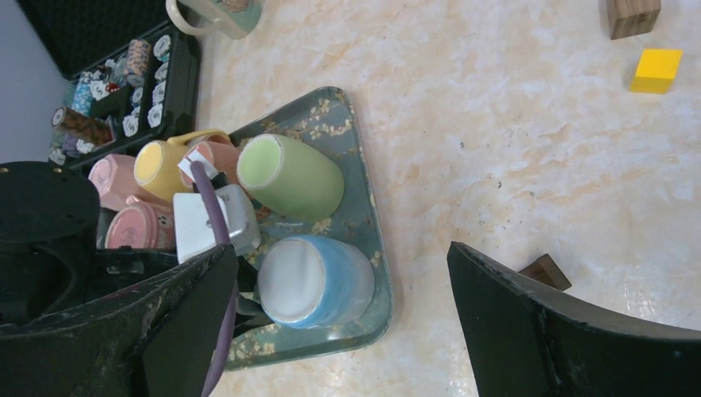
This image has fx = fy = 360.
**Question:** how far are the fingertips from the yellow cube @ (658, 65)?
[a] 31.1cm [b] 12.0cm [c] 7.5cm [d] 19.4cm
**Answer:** a

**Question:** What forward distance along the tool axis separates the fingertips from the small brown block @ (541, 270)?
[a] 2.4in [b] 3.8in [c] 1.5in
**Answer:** a

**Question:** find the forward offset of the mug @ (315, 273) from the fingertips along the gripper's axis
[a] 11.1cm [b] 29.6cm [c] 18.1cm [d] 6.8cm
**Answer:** d

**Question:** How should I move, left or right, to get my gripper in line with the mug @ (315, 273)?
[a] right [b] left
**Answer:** b

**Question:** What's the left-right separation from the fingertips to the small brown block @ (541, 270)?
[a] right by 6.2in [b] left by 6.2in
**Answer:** a

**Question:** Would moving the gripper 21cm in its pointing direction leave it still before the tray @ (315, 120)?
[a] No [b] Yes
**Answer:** b

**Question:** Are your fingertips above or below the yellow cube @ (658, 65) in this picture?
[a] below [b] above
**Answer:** a

